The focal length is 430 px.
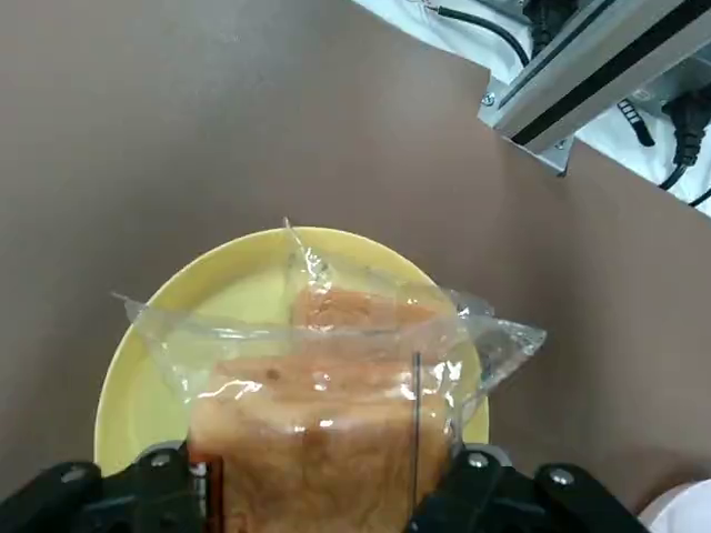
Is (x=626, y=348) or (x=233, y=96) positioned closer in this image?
(x=233, y=96)

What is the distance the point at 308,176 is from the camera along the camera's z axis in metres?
0.250

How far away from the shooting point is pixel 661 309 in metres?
0.299

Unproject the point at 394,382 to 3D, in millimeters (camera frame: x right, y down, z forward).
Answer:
(10, 30, 119)

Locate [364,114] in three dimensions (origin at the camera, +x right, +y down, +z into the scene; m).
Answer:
(0.005, -0.098, 0.268)

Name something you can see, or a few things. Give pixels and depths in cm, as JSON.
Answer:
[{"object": "metal frame post", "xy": [600, 67], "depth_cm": 21.4}, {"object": "yellow plate", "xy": [157, 368], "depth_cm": 20.1}]

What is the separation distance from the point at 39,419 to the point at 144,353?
0.053m

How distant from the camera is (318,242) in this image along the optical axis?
0.223 metres

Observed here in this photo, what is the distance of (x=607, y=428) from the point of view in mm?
268

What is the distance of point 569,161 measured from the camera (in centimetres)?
30.3

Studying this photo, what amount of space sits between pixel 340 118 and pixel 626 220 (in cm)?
21.6

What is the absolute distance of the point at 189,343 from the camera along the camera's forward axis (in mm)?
192

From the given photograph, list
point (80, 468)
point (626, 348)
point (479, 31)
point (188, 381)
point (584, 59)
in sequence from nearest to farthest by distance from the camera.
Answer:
point (80, 468) → point (188, 381) → point (584, 59) → point (626, 348) → point (479, 31)

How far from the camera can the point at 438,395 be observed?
0.120 meters

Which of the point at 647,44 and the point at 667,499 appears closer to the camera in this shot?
the point at 647,44

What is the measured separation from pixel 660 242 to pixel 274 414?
0.320 meters

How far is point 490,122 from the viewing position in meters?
0.287

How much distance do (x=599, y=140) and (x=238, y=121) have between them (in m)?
0.265
